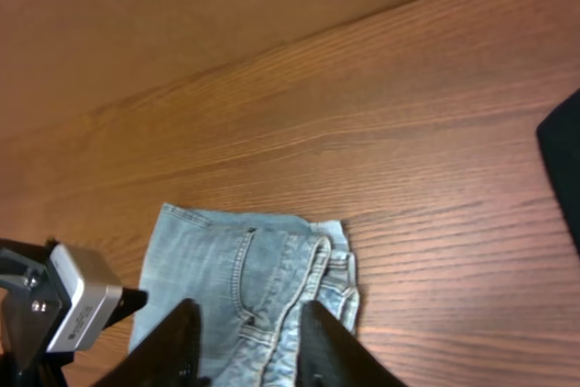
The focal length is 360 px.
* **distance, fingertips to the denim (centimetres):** 32.2
